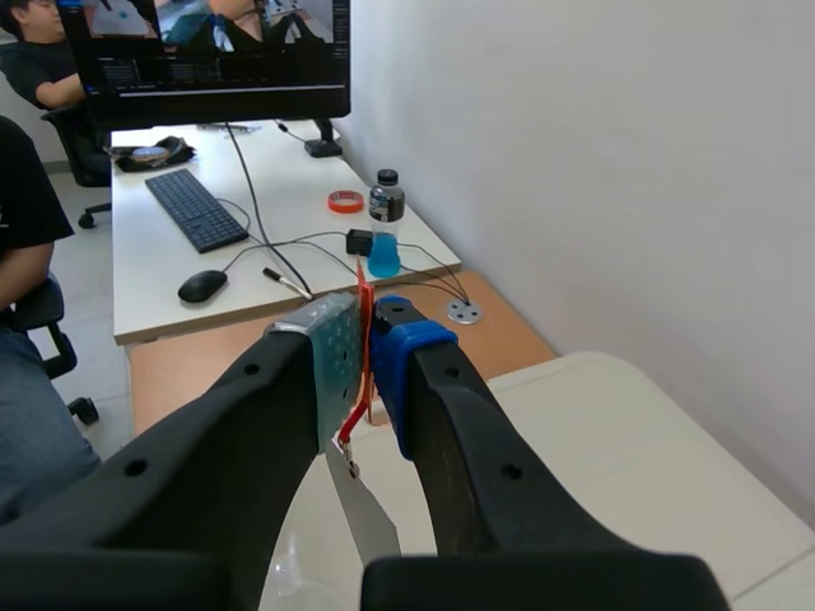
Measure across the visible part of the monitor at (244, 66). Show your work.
True size ≈ 59.4 cm
Opposite edges: (77, 66), (349, 66)
Size in the image = 349 - 77 = 272 px
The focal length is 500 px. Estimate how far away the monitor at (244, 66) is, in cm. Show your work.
Distance from the camera = focal length × true size / size in the image = 500 × 59.4 / 272 = 109.2 cm
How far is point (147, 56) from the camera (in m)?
1.077
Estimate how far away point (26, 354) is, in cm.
102.5
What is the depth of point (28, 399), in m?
0.934
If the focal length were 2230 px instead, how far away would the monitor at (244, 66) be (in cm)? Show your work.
Distance from the camera = focal length × true size / size in the image = 2230 × 59.4 / 272 = 487.0 cm
